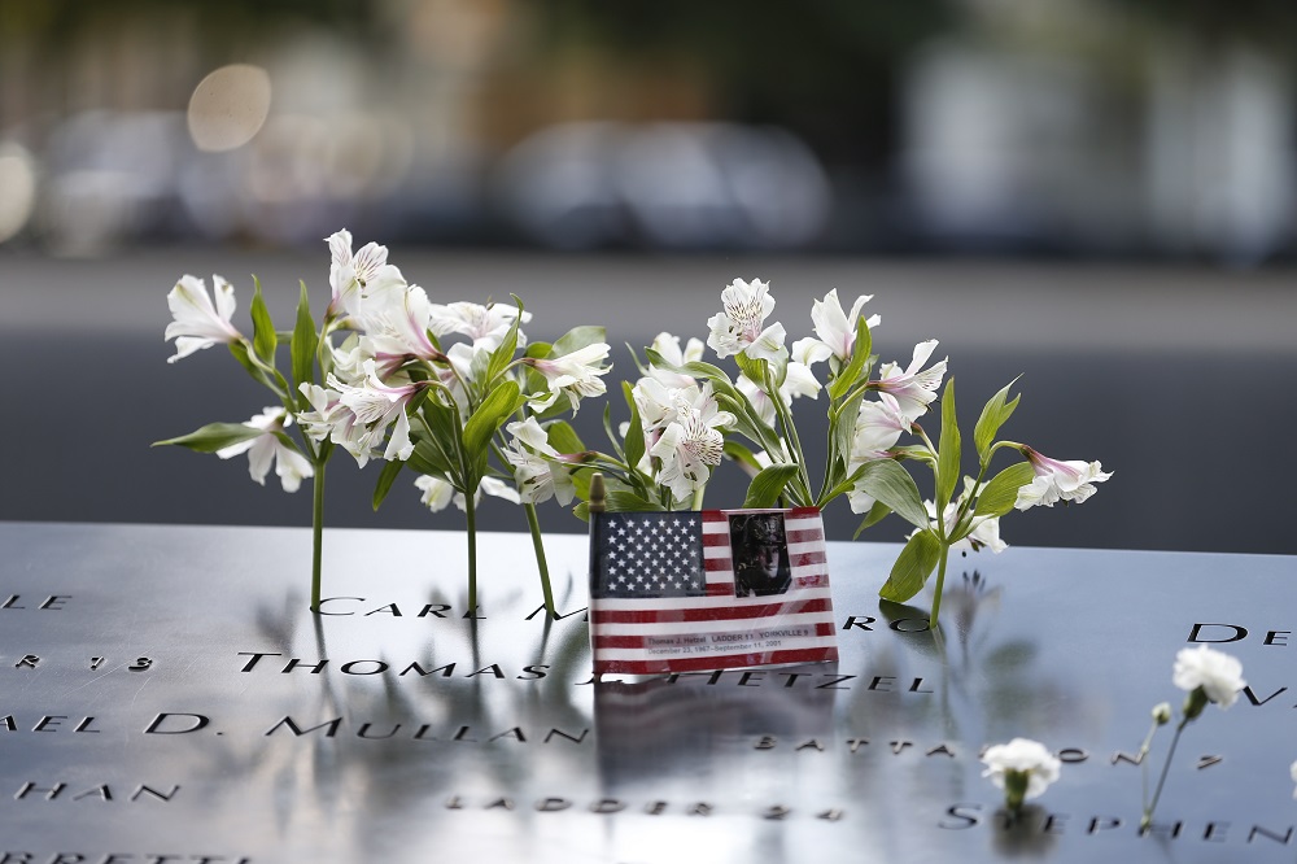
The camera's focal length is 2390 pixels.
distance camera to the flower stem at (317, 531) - 155.2 cm
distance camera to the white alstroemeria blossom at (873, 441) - 148.2 cm
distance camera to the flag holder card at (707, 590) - 140.2 cm
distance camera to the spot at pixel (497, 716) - 136.0 cm
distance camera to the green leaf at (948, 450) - 145.5 cm
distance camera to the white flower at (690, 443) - 138.9 cm
